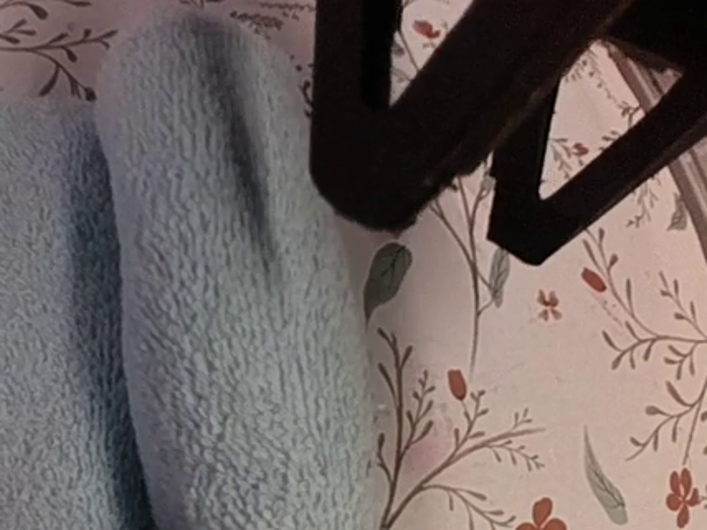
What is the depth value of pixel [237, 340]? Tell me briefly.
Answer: Depth: 0.082 m.
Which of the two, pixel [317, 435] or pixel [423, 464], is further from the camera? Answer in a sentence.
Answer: Pixel [423, 464] lies farther out.
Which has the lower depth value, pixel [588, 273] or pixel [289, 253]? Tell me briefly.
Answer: Closer: pixel [289, 253]
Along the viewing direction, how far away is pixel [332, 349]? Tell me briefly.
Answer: Looks like 0.090 m.
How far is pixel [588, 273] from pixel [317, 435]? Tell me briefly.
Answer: 0.134 m or so.
